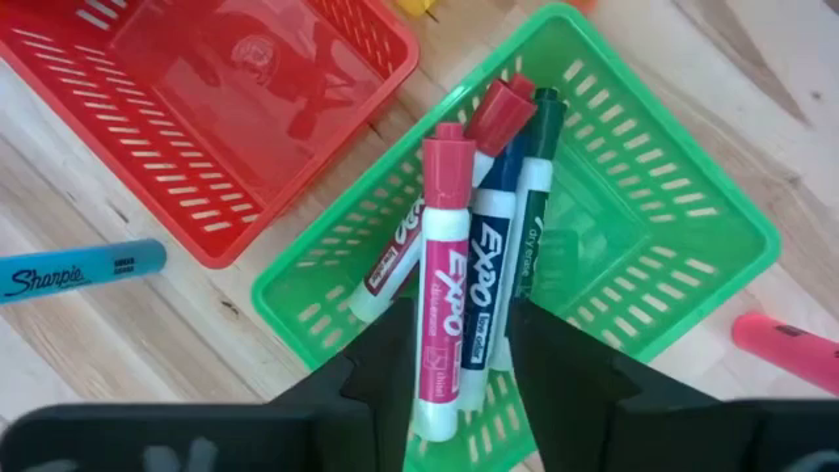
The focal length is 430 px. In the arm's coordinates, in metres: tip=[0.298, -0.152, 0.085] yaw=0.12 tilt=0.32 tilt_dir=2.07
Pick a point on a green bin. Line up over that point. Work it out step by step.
Green bin: at (682, 197)
Where the gripper would land: (465, 283)
Error right in the image: about 0.080 m
Error up in the image: about 0.031 m
Image right, in the arm's axes = (cos(yaw), sin(yaw)) = (cos(0.12), sin(0.12)) = (0.993, 0.120)
Image up, in the arm's axes = (-sin(yaw), cos(yaw)) = (-0.120, 0.993)
Move = error right * image right + error up * image up = 0.080 * (0.993, 0.120) + 0.031 * (-0.120, 0.993) = (0.076, 0.040) m
Target = tip + move = (0.298, -0.152) + (0.076, 0.040) = (0.374, -0.112) m
Length of the move = sqrt(0.076^2 + 0.040^2) = 0.086 m
Already lined up (within 0.02 m)? 0.086 >= 0.02, so no
